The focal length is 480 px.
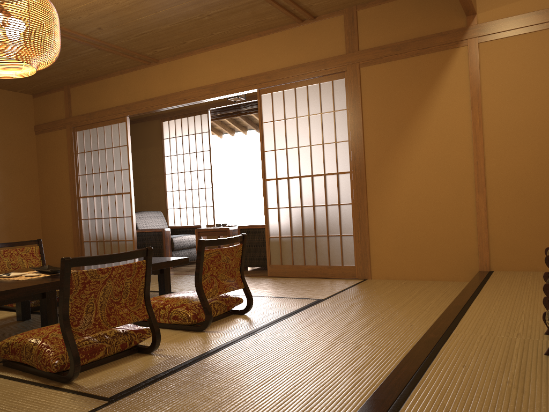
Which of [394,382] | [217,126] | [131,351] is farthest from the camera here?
[217,126]

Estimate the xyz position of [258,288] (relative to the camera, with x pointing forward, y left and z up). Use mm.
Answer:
(4229, 141, -648)

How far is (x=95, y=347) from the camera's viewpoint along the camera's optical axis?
223cm

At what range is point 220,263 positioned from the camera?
293 cm

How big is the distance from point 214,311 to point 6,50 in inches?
78.5

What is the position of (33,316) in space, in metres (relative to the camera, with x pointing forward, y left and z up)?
(3.54, 1.80, -0.75)

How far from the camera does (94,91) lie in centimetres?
610

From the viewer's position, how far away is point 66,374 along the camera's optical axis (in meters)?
2.06

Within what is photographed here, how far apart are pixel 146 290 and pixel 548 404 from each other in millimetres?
1775

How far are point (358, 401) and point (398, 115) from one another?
3039mm

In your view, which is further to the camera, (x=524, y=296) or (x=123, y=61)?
(x=123, y=61)

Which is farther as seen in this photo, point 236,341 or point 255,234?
point 255,234

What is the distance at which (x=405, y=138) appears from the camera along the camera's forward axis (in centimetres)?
416

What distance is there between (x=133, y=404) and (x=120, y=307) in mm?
586

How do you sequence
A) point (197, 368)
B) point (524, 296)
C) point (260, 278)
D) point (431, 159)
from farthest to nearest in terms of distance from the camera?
point (260, 278), point (431, 159), point (524, 296), point (197, 368)

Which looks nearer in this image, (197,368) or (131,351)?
(197,368)

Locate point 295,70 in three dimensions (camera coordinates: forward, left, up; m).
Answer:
(4.64, -0.21, 1.42)

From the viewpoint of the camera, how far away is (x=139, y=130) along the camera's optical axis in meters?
8.04

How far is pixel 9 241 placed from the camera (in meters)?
6.35

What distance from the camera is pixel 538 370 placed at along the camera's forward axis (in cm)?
164

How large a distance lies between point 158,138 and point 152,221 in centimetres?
173

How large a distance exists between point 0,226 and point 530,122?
621cm

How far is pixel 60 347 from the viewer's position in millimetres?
2150
